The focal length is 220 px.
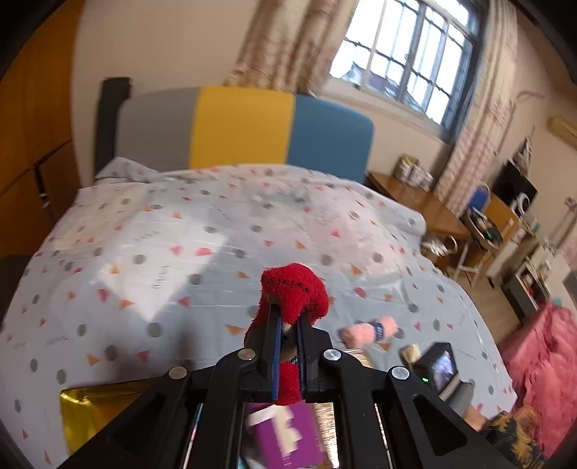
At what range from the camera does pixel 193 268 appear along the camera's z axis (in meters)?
0.460

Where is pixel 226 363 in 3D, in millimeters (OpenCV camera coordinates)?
(-22, 40, 71)

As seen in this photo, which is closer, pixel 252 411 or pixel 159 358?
pixel 252 411

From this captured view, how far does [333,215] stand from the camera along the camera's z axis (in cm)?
64.2

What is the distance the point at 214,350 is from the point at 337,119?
0.919 metres

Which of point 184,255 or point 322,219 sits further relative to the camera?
point 322,219

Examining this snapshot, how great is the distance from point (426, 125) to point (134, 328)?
1.757 m

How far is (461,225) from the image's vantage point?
1.014 metres

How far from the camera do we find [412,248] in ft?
2.400

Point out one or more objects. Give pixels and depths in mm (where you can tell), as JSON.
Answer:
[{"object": "curtained window", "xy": [407, 58]}, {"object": "cluttered desk", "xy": [428, 205], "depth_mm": 1063}, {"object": "bed", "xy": [180, 235], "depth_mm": 494}, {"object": "wooden wardrobe", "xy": [32, 137]}]

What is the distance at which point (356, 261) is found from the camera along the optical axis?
56.4cm

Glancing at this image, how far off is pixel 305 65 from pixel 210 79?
1.451 feet

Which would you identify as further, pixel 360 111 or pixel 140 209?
pixel 360 111

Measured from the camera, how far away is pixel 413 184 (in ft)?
4.025

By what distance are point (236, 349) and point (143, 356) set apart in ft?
0.555

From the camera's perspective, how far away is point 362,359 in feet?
0.931

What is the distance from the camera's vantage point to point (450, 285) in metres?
0.617

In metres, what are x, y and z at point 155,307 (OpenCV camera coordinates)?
(-0.253, 0.107, 0.365)
